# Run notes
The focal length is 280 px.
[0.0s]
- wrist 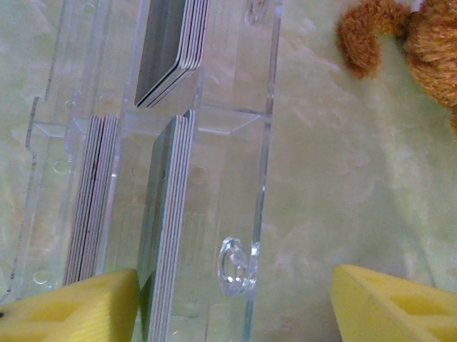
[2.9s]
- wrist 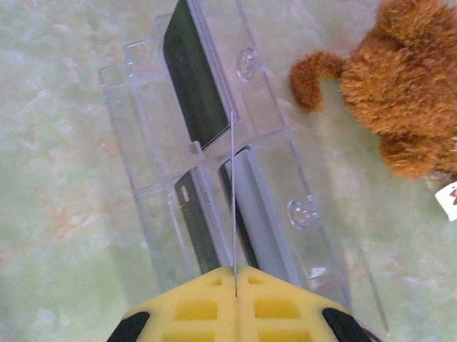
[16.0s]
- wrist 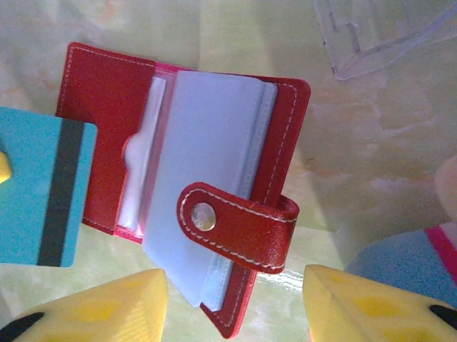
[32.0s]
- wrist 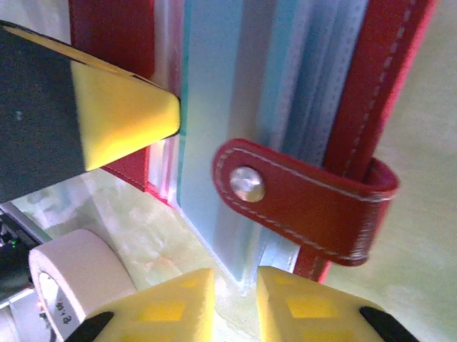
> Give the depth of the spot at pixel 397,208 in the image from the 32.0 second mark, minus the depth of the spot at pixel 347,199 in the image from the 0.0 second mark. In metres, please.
-0.115
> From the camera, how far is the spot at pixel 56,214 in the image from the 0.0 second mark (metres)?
0.157
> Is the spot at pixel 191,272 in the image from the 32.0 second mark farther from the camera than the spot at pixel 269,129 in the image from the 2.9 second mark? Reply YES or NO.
NO
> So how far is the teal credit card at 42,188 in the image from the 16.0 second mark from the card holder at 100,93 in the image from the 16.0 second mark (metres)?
0.063
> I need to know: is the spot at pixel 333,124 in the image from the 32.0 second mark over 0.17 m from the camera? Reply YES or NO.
NO
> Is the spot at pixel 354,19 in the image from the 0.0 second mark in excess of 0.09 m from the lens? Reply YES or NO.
YES
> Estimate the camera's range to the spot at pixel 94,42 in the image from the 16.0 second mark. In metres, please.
0.165
